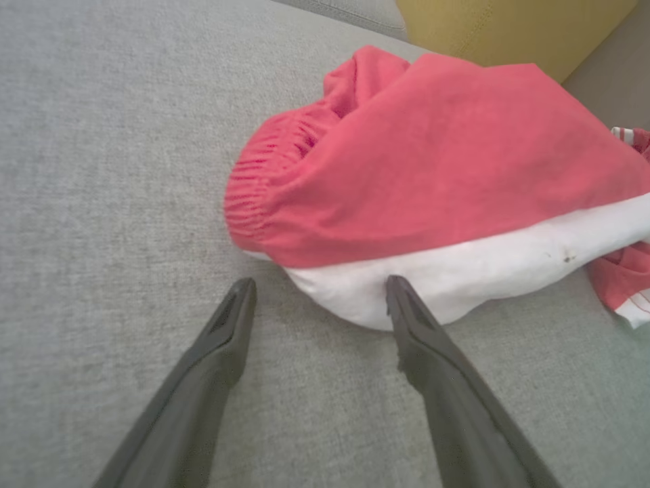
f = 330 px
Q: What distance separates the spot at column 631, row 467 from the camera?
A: 5.3 inches
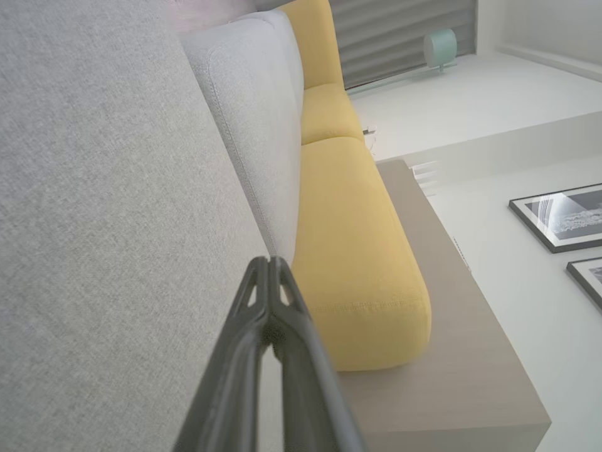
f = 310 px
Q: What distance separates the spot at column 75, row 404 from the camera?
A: 4.8 inches
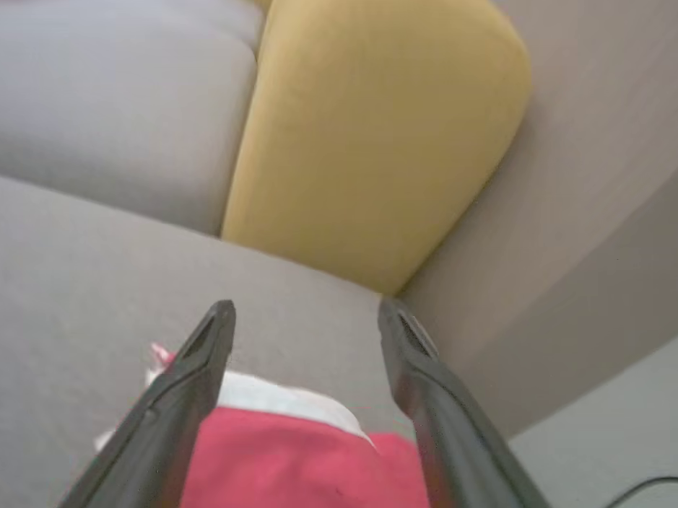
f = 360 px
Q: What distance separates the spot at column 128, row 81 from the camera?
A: 23.4 inches
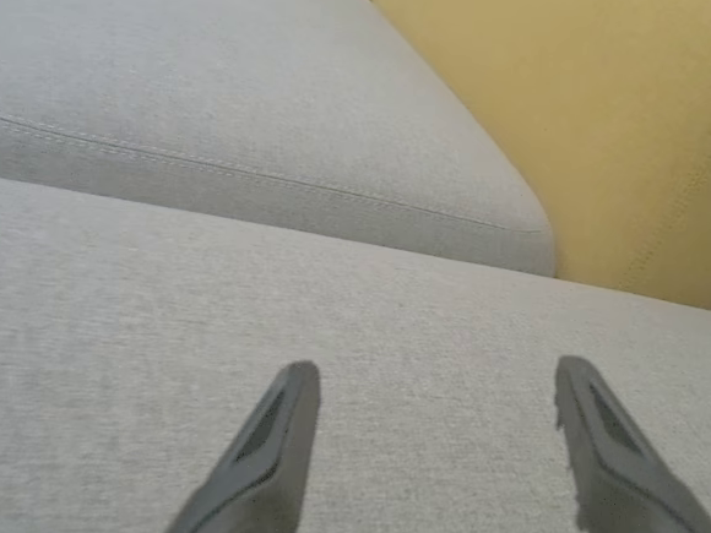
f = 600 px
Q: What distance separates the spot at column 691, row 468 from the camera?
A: 9.7 inches
